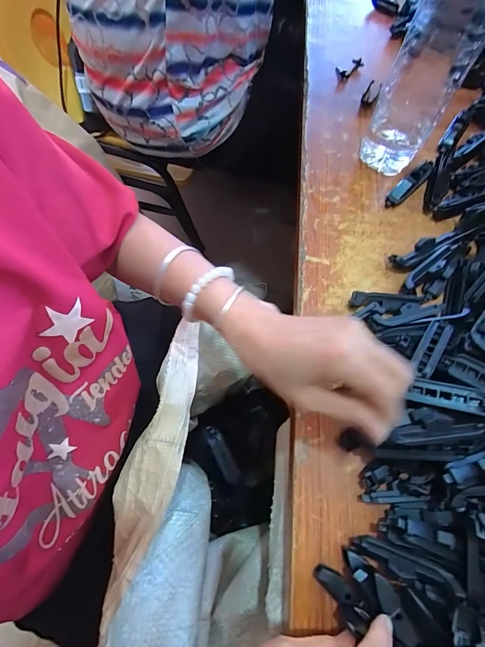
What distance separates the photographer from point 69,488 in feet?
0.91

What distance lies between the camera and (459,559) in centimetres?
23.4

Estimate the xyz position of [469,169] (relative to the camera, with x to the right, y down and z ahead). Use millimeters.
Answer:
(265, -179, 374)

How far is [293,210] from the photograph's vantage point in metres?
1.02

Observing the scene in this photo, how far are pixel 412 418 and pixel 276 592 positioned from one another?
0.20 m

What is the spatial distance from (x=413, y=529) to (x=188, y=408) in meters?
0.21

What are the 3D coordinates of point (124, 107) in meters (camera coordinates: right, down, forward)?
(-0.189, -0.345, 0.513)

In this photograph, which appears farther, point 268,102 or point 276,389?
point 268,102

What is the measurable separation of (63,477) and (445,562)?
310 millimetres

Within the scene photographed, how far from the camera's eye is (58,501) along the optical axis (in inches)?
10.90

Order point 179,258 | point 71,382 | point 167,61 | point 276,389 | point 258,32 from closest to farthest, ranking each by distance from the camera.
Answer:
point 276,389, point 71,382, point 179,258, point 167,61, point 258,32

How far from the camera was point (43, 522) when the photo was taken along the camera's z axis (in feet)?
0.90

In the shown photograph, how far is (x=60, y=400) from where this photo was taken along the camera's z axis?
25.1 centimetres

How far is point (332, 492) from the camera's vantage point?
0.27m

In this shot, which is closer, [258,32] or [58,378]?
[58,378]

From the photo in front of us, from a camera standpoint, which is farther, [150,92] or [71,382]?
[150,92]

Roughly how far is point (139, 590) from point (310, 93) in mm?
600

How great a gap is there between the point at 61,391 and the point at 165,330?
0.661ft

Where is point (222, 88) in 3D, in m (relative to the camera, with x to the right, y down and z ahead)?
(-0.031, -0.367, 0.501)

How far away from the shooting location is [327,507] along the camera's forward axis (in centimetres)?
26.9

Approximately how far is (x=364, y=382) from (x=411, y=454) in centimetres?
10.2

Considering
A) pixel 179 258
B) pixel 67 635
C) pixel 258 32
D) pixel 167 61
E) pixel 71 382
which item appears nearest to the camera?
pixel 71 382

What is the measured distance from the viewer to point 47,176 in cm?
20.4
